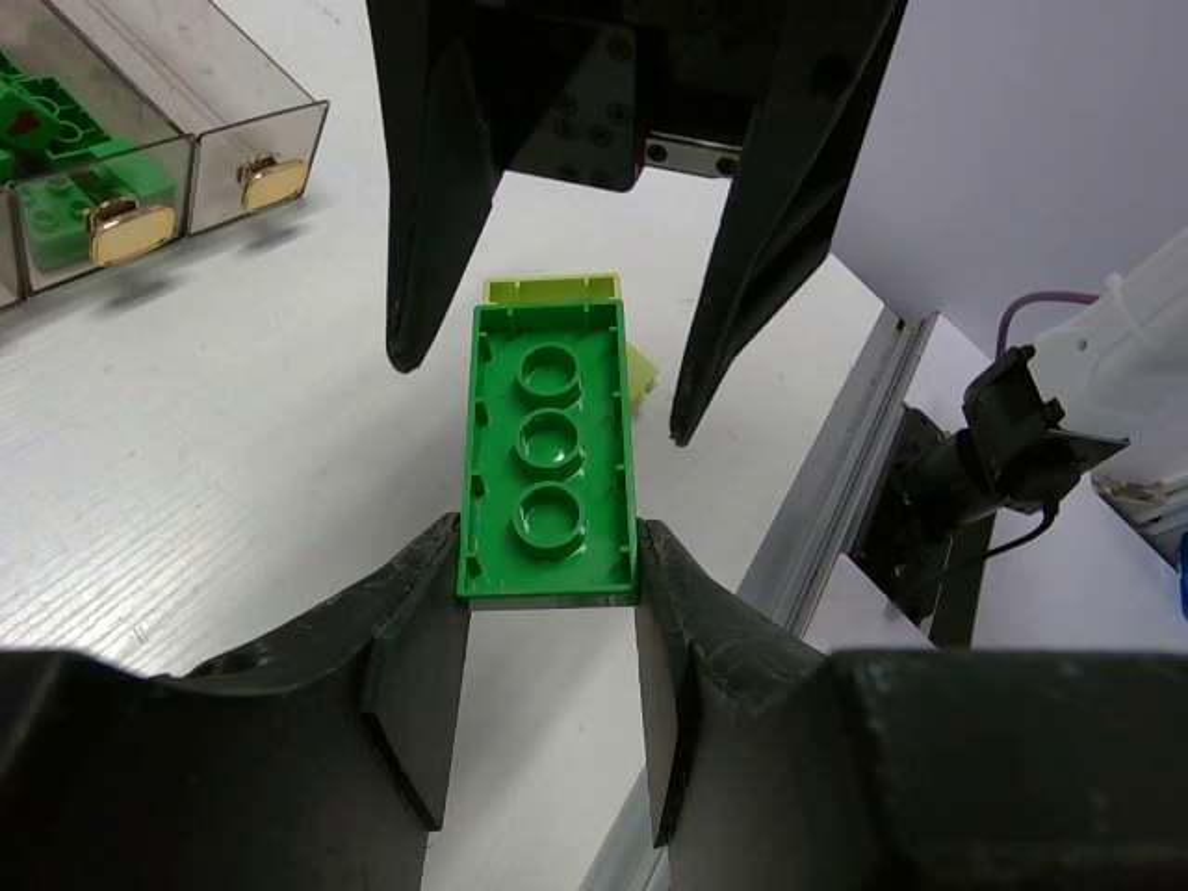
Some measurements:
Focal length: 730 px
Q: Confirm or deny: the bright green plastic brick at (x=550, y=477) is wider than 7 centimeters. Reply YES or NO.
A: NO.
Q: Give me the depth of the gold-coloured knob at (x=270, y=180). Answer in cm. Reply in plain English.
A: The gold-coloured knob at (x=270, y=180) sits 36.4 centimeters from the camera.
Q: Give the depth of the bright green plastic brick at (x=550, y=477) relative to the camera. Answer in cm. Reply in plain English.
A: In this image, the depth of the bright green plastic brick at (x=550, y=477) is roughly 13.9 centimeters.
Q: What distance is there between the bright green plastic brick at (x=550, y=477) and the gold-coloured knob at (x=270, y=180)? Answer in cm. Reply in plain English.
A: The actual distance between the bright green plastic brick at (x=550, y=477) and the gold-coloured knob at (x=270, y=180) is close to 30.5 centimeters.
